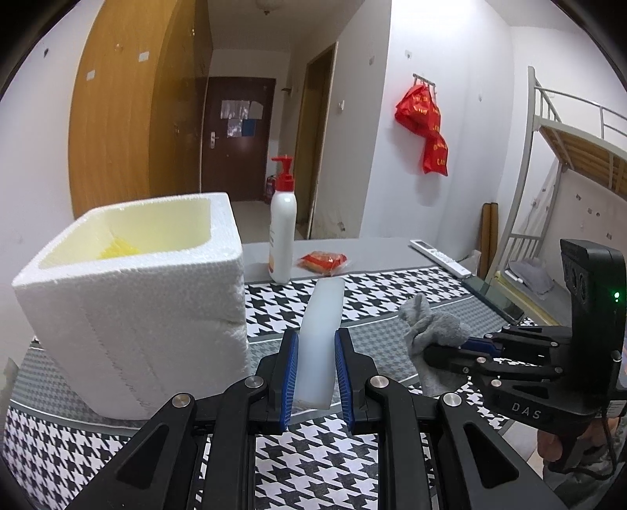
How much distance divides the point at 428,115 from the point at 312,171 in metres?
1.75

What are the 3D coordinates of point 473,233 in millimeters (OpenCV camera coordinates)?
(1512, -380, 1938)

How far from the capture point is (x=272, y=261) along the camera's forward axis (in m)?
0.38

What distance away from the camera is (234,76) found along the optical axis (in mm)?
2547

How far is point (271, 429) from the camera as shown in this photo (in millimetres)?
67

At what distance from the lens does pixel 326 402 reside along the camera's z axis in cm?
10.3

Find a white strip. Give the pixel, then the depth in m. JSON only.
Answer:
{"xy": [319, 337], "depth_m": 0.122}

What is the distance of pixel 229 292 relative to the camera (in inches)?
5.05

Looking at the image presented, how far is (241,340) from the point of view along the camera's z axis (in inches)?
5.93

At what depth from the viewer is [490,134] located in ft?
4.71

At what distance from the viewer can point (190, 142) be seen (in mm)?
2146

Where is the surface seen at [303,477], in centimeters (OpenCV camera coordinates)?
(-1.0, 16.8, 14.6)

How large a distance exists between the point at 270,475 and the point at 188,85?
2557 mm

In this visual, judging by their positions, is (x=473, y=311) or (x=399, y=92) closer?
(x=473, y=311)

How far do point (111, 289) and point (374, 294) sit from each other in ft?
1.21

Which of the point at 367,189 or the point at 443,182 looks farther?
the point at 443,182

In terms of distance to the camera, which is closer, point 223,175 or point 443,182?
point 443,182

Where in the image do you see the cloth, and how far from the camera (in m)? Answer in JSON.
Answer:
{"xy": [314, 455], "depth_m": 0.165}

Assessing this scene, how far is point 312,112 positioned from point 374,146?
5.047ft

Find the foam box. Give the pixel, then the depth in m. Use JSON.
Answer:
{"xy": [133, 314], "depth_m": 0.106}
